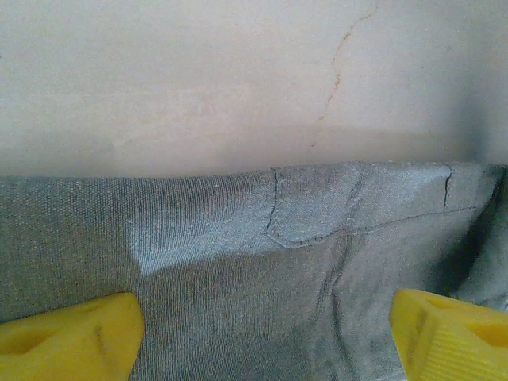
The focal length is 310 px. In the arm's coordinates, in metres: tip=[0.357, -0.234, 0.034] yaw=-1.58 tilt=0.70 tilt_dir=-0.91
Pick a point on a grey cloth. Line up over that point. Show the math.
Grey cloth: at (263, 275)
Where the gripper would land: (243, 296)
Offset right in the image ≈ 0.008 m
Offset up in the image ≈ 0.005 m
Image right, in the arm's axes = (cos(yaw), sin(yaw)) = (cos(-1.58), sin(-1.58)) = (-0.009, -1.000)
Image up, in the arm's axes = (-sin(yaw), cos(yaw)) = (1.000, -0.009)
Move = offset right × image right + offset up × image up = 0.008 × (-0.009, -1.000) + 0.005 × (1.000, -0.009) = (0.005, -0.008) m
Target = tip + move = (0.357, -0.234) + (0.005, -0.008) = (0.362, -0.242) m
Length of the move = √(0.005² + (-0.008)²) = 0.009 m
Lined up before the move (within 0.02 m)? 0.009 < 0.02, so yes
